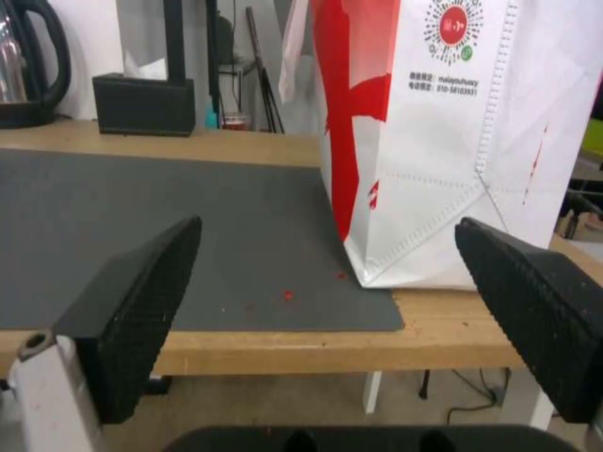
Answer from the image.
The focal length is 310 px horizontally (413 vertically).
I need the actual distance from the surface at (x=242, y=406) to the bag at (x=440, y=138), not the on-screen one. Approximately 1.069m
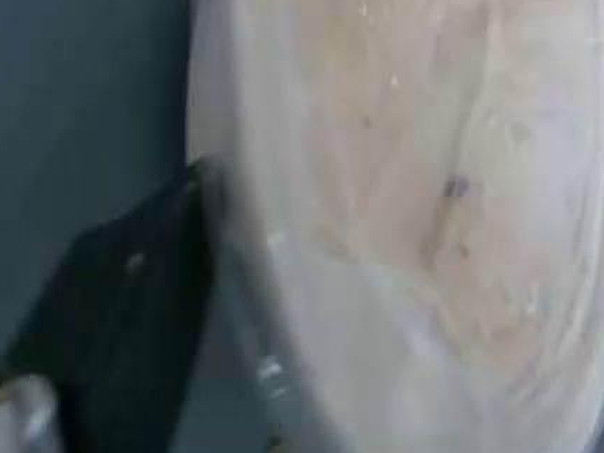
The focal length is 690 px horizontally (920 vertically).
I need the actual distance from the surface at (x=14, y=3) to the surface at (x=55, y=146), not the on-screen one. Approximately 0.023m
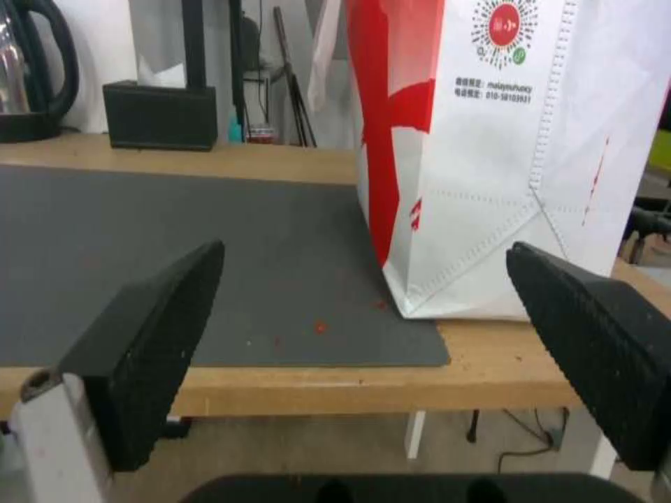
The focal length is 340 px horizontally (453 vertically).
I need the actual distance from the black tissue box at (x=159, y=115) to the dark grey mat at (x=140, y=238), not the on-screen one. Approximately 0.397m
